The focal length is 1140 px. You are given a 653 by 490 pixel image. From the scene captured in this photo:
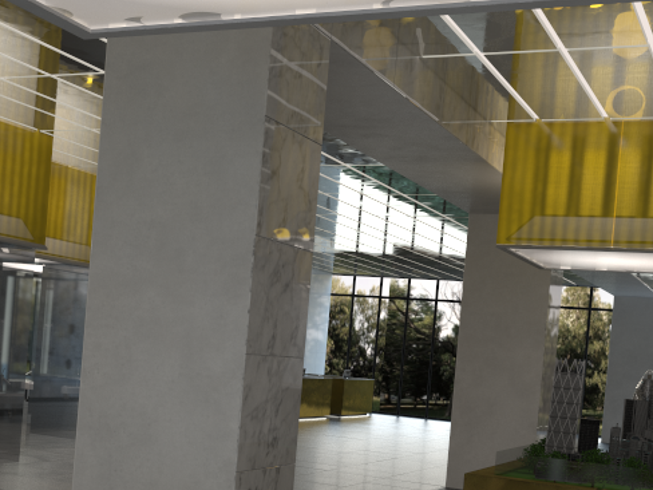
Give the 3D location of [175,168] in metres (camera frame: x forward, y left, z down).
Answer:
(10.02, 1.31, -0.67)

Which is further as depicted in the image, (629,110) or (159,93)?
(629,110)

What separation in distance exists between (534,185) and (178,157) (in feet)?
26.5

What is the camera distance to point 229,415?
9585mm

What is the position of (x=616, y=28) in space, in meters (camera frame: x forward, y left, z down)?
(12.40, -2.82, -2.12)

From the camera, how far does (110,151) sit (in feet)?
33.7

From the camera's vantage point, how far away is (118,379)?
998 centimetres

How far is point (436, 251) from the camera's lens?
3716 centimetres

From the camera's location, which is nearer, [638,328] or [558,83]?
[558,83]

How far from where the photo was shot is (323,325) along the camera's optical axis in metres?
50.3

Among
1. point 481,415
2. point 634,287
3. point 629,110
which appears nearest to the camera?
point 629,110

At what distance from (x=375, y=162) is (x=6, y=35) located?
9015 mm

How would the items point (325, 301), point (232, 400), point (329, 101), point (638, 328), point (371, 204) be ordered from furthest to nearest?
point (325, 301) → point (638, 328) → point (371, 204) → point (329, 101) → point (232, 400)

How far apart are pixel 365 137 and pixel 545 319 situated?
26.4 feet

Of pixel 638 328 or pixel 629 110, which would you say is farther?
pixel 638 328

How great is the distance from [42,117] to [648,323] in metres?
30.3

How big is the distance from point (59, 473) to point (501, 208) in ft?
27.3

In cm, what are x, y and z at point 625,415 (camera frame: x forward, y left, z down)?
(2001, -489, 289)

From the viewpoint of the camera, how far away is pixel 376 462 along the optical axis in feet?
87.3

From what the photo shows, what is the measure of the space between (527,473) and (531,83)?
578 cm

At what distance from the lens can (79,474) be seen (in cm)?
1001

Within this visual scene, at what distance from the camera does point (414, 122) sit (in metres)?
14.8

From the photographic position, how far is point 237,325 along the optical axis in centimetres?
965
